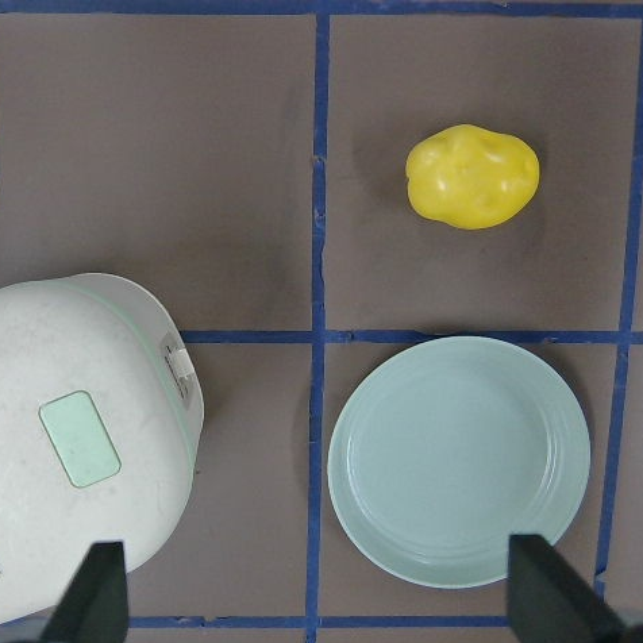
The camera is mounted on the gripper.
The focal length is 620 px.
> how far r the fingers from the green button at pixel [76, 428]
Approx. 0.176 meters.
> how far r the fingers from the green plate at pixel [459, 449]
Approx. 0.368 meters.
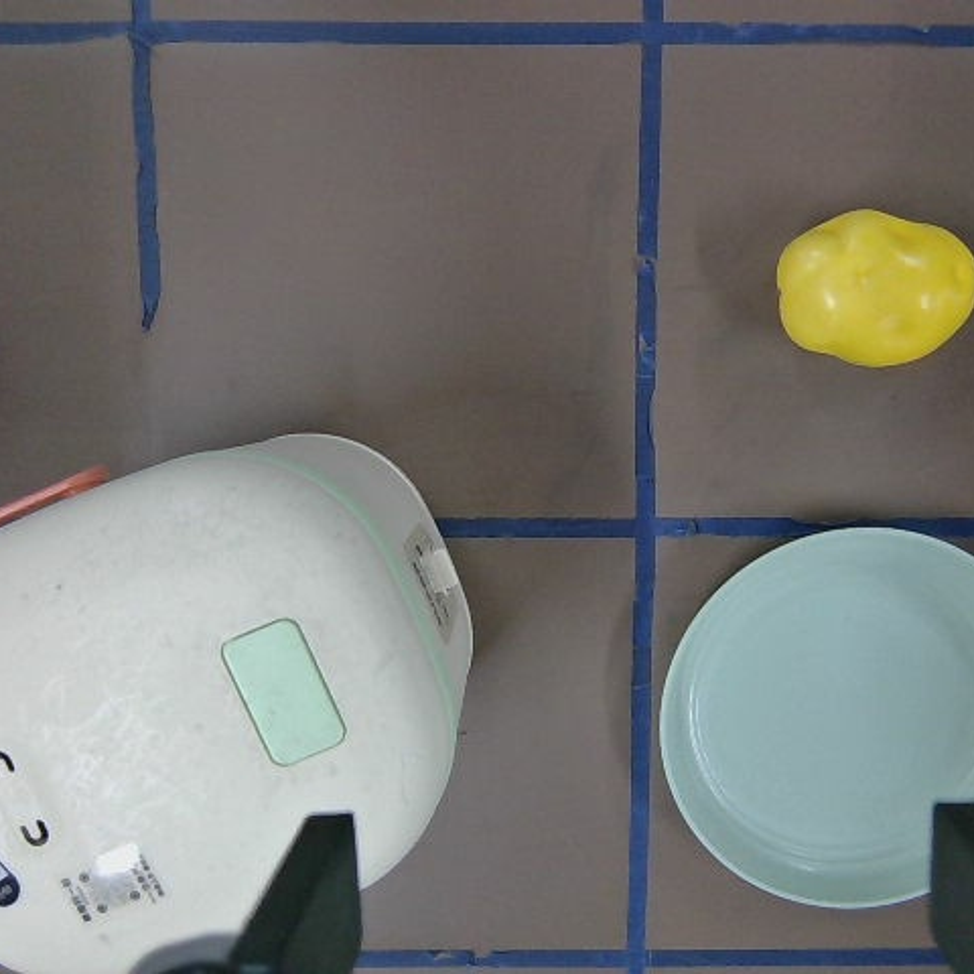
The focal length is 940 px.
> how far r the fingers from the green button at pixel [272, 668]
Approx. 0.176 meters.
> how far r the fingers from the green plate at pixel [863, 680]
Approx. 0.365 meters.
